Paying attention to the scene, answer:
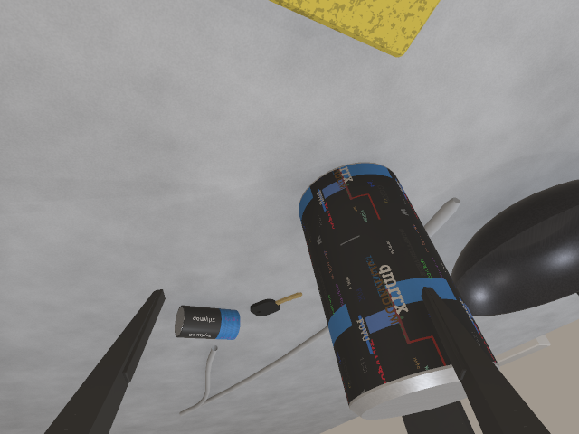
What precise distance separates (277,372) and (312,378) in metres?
0.088

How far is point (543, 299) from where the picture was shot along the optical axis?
33.3 cm

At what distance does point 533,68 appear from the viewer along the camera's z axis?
0.578 feet

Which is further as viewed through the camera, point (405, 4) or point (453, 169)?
point (453, 169)

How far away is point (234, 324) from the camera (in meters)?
0.302

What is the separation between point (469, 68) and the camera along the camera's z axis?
0.556 feet

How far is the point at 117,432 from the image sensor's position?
0.590m

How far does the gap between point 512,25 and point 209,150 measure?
15.2 cm

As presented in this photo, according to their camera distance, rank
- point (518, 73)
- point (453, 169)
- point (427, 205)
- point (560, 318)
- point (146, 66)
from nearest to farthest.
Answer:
point (146, 66) < point (518, 73) < point (453, 169) < point (427, 205) < point (560, 318)

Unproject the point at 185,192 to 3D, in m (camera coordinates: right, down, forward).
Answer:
(-0.059, -0.014, 0.198)

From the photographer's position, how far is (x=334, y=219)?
0.182 meters

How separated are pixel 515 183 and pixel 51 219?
301 millimetres

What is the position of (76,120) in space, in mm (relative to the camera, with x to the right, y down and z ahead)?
(-94, -43, 154)

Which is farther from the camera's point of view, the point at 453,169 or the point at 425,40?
the point at 453,169

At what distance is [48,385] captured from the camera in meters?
0.379

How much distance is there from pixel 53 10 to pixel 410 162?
0.606 feet

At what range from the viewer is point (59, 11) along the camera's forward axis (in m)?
0.122
